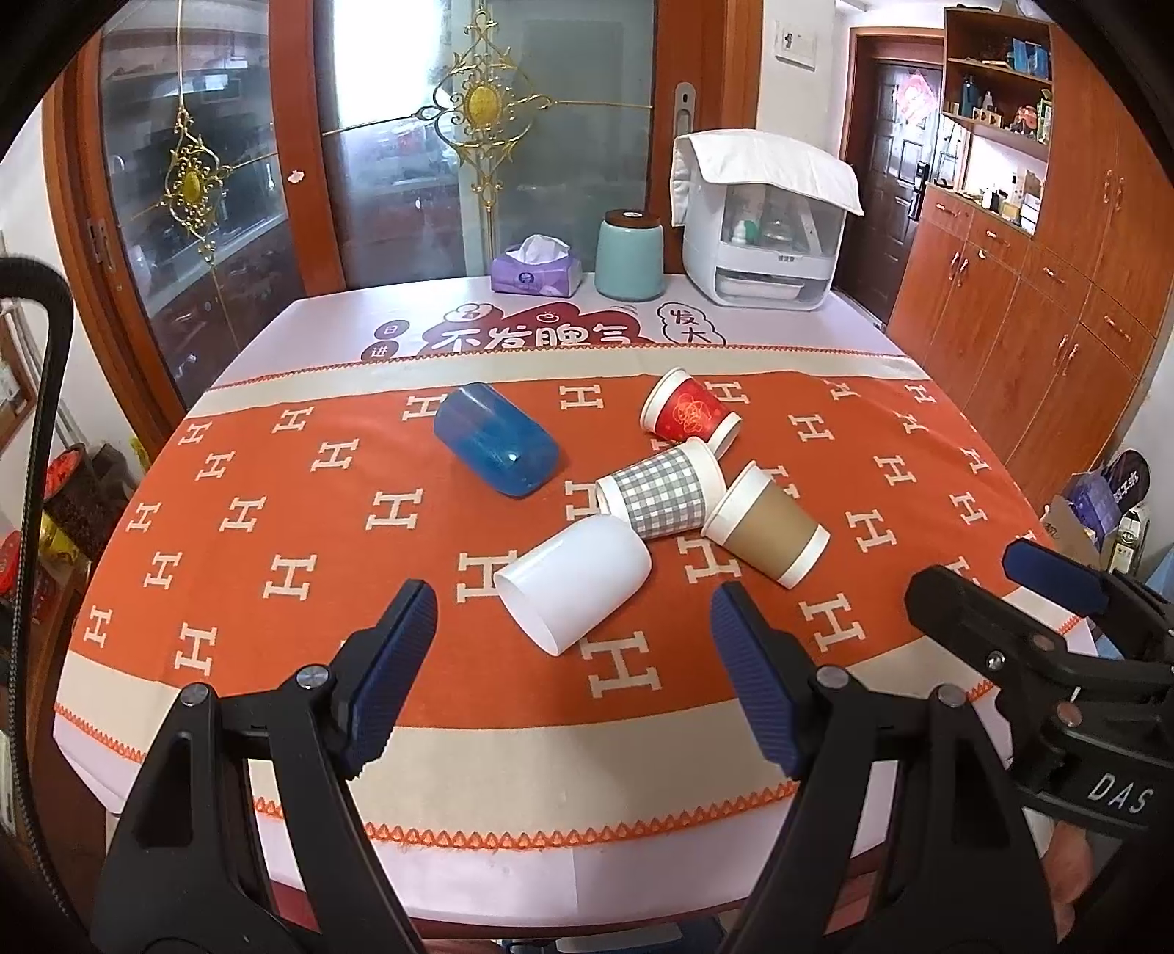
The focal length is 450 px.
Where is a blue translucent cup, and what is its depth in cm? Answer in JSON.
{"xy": [495, 439], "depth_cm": 37.4}
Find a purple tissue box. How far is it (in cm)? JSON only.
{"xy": [532, 273], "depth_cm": 68.8}
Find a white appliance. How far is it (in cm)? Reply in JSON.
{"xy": [763, 219], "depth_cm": 61.7}
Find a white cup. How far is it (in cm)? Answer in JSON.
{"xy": [573, 583], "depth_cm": 27.5}
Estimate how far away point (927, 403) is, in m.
0.523
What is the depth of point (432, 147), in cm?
63.8
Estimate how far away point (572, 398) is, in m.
0.502
